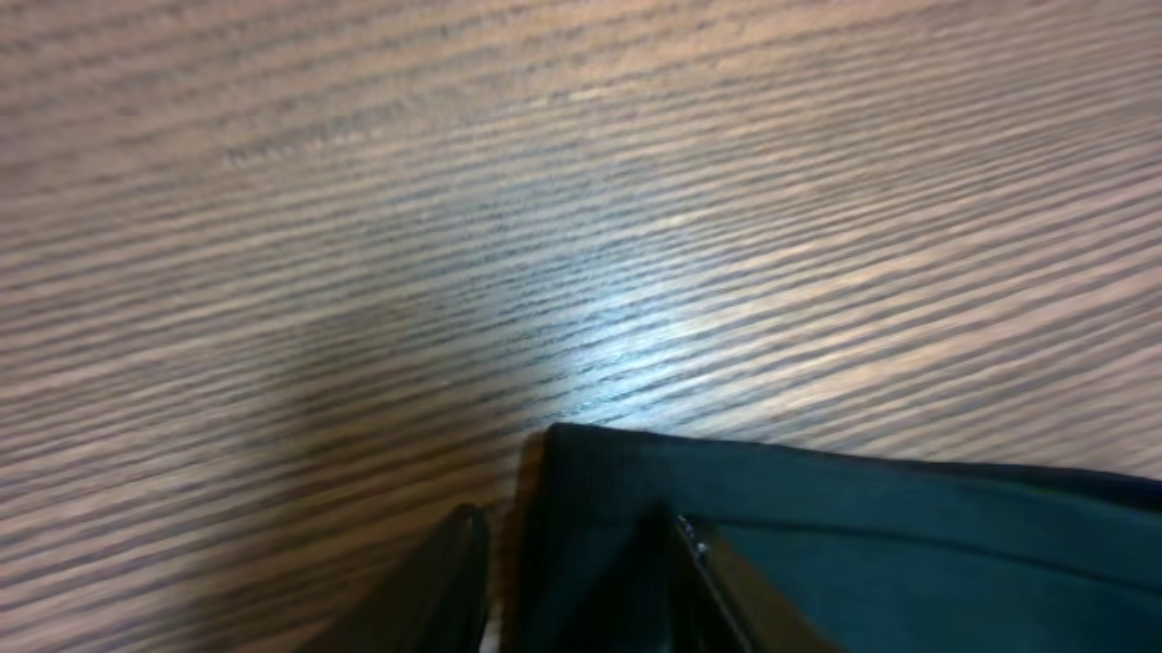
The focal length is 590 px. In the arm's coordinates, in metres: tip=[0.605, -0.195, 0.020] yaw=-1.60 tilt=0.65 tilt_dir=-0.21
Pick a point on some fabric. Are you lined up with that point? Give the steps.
Fabric: pixel (930, 555)
Going straight down, the gripper lands at: (565, 522)
Gap right in the image ≈ 0.075 m
Gap up in the image ≈ -0.008 m
Image right, in the arm's axes = (cos(yaw), sin(yaw)) = (cos(-1.60), sin(-1.60)) = (-0.029, -1.000)
Image up, in the arm's axes = (-sin(yaw), cos(yaw)) = (1.000, -0.029)
Move = gap right * image right + gap up * image up = 0.075 * (-0.029, -1.000) + (-0.008) * (1.000, -0.029) = (-0.010, -0.075) m
New position = tip + move = (0.605, -0.195) + (-0.010, -0.075) = (0.595, -0.270) m
Distance to move = sqrt((-0.010)^2 + (-0.075)^2) = 0.076 m
Lined up (within 0.02 m)? 0.076 >= 0.02, so no
